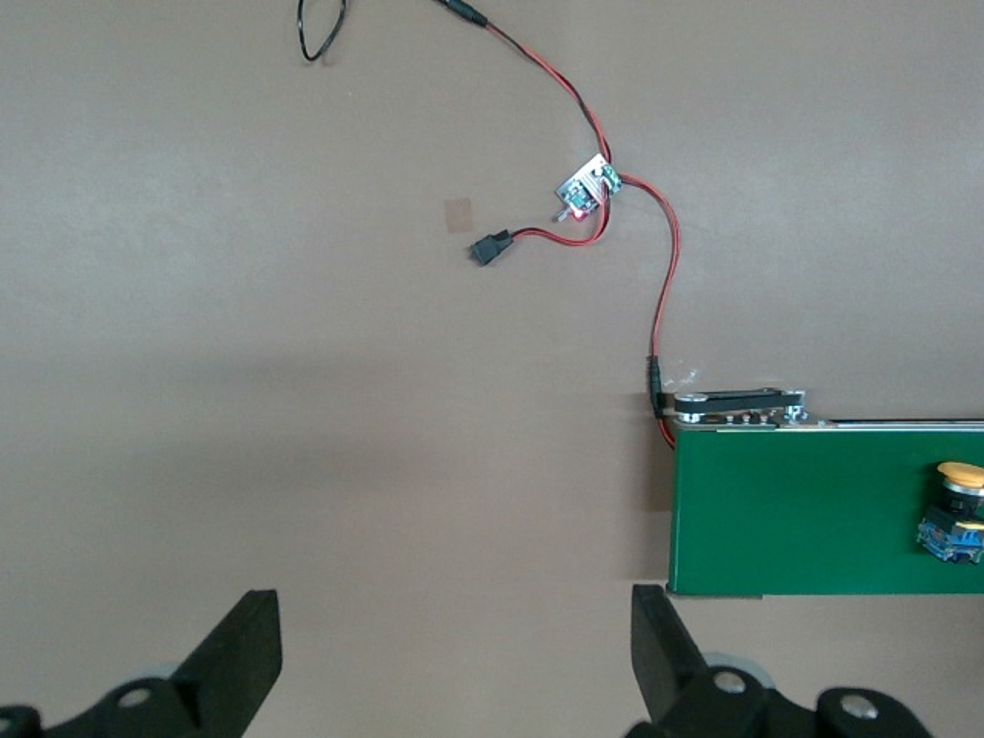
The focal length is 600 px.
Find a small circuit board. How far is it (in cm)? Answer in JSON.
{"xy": [595, 180], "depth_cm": 52.2}
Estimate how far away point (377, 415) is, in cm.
56.7
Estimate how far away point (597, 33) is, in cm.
50.8
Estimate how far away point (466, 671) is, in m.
0.612
